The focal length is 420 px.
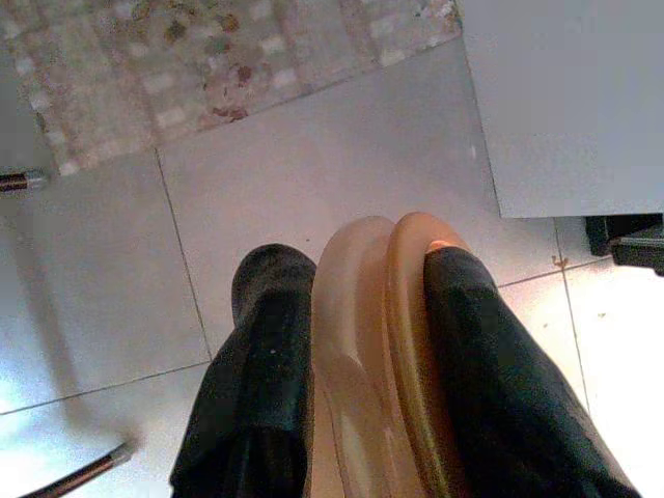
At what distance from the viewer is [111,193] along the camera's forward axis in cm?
60.9

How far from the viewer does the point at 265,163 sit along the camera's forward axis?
2.050 ft

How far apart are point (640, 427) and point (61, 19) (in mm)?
1097

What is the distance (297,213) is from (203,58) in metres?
0.259

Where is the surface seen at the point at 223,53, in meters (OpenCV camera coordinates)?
(-0.169, -0.285, 0.606)

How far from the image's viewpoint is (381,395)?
0.067 meters

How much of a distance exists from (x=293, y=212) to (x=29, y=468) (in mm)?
548

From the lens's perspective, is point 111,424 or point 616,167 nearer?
point 616,167

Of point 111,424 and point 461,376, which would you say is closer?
point 461,376

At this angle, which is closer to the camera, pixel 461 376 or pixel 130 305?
pixel 461 376

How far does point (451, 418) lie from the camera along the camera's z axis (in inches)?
2.38

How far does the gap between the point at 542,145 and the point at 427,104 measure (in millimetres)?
189

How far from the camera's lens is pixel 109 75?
59.2cm

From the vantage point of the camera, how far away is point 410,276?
0.077 metres

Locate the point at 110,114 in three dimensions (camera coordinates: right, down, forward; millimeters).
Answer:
(-329, -195, 598)

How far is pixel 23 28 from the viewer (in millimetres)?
572

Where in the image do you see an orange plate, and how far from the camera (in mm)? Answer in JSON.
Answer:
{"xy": [379, 342], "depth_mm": 70}

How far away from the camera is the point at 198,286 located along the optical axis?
0.632 metres
